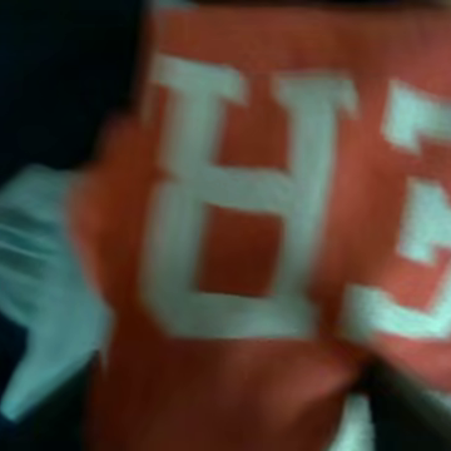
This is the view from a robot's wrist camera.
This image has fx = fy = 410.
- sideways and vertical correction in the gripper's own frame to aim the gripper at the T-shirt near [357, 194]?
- Right 30 mm and up 34 mm
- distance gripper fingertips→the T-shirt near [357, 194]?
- About 52 mm
